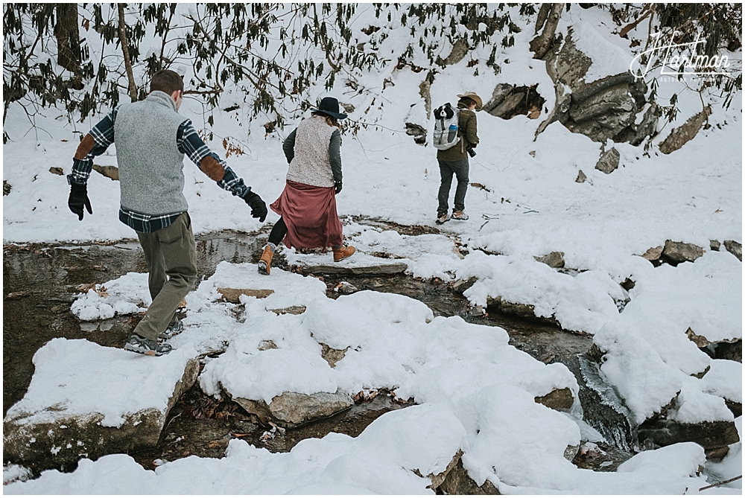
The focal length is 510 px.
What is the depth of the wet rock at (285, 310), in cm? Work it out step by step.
Edge pixels: (268, 310), (305, 310)
True size ≈ 31.2 cm
Size in the image = 305 − 268 = 37 px
Distance = focal length × true size ÷ size in the image = 510 × 31.2 ÷ 37 = 430.1 cm
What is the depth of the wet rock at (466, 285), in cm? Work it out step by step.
Edge pixels: (454, 292), (474, 276)
True size ≈ 26.2 cm
Size in the image = √((474 − 454)² + (292 − 276)²) = 26 px
Distance = focal length × true size ÷ size in the image = 510 × 26.2 ÷ 26 = 513.9 cm
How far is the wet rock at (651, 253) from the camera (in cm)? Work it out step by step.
Edge pixels: (642, 255), (662, 251)
True size ≈ 26.3 cm
Size in the image = √((662 − 642)² + (255 − 251)²) = 20 px
Distance = focal length × true size ÷ size in the image = 510 × 26.3 ÷ 20 = 670.6 cm
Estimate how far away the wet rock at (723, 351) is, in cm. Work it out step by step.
Edge pixels: (699, 349), (741, 349)
True size ≈ 37.6 cm
Size in the image = 741 − 699 = 42 px
Distance = focal length × true size ÷ size in the image = 510 × 37.6 ÷ 42 = 456.6 cm
